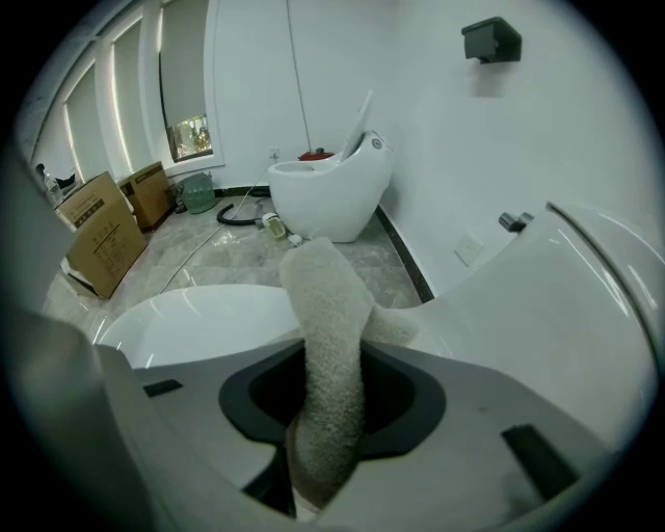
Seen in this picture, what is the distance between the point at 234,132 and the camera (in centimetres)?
108.6

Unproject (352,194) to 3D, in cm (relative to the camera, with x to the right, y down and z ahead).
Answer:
(10.2, -30.7, 72.3)

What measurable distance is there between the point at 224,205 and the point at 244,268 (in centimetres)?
98.9

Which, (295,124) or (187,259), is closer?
(187,259)

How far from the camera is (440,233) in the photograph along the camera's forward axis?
0.612 metres

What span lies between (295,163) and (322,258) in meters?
1.055

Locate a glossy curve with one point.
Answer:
[198,317]

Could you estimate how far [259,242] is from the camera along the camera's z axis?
3.126ft

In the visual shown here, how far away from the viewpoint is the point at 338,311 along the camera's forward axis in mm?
97

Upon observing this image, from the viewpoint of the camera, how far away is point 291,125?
1121mm

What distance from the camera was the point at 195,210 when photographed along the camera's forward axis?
1.184 meters

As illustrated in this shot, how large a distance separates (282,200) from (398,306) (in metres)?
0.820

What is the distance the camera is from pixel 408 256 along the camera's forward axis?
847 millimetres

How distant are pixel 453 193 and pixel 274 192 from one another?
0.879m

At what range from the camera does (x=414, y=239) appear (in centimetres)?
81.2

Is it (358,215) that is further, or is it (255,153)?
(255,153)

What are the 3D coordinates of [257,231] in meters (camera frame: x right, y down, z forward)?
(-0.531, -0.192, 1.044)

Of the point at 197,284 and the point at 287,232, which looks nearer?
the point at 197,284

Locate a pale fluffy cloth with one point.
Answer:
(327,344)
